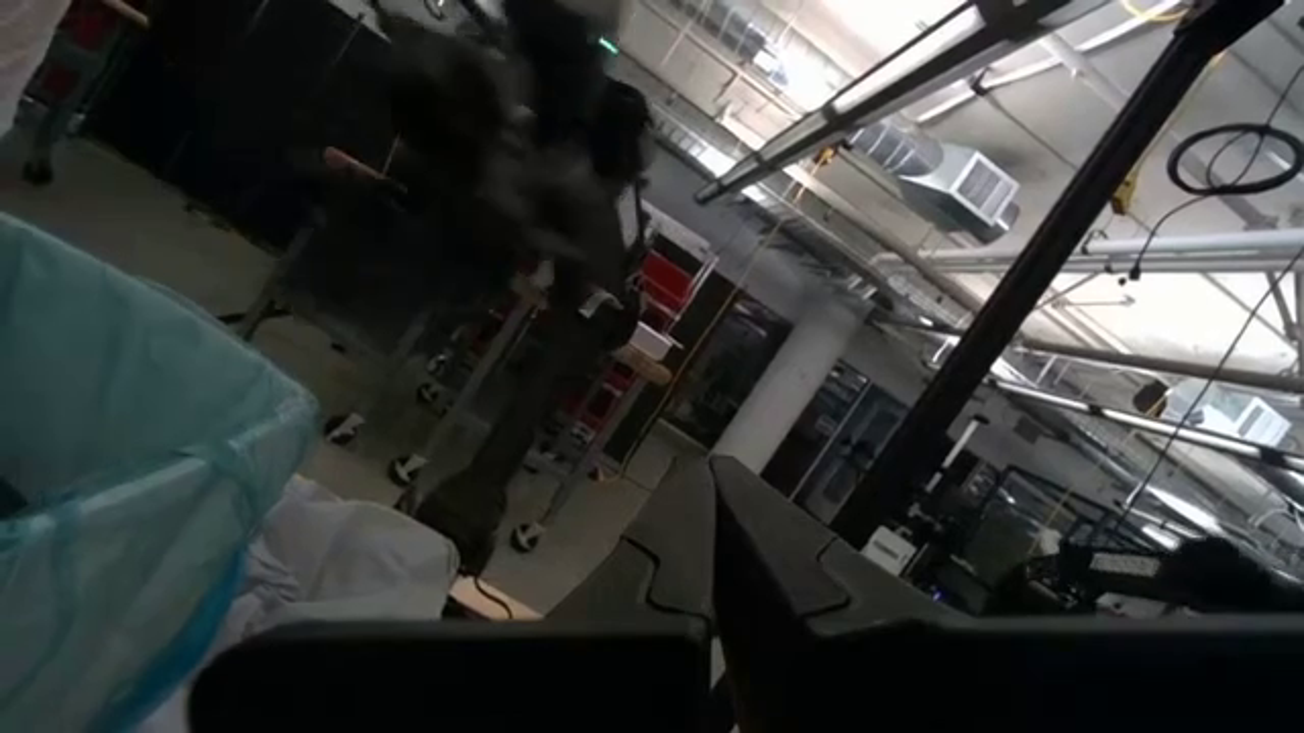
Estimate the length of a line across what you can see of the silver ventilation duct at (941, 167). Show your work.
Physical span ~ 45.8 cm
Opposite edges: (913, 206), (958, 146)
Span in the image = sqrt((958 - 913)**2 + (206 - 146)**2) = 75 px
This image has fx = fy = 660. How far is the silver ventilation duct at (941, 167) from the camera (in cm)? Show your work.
Distance from the camera = focal length * physical span / span in the image = 660 * 45.8 / 75 = 403.0 cm
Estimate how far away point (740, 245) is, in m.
5.095
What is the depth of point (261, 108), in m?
4.308
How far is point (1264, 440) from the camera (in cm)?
403.4
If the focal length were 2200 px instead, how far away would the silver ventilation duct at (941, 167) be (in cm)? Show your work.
Distance from the camera = focal length * physical span / span in the image = 2200 * 45.8 / 75 = 1343.5 cm
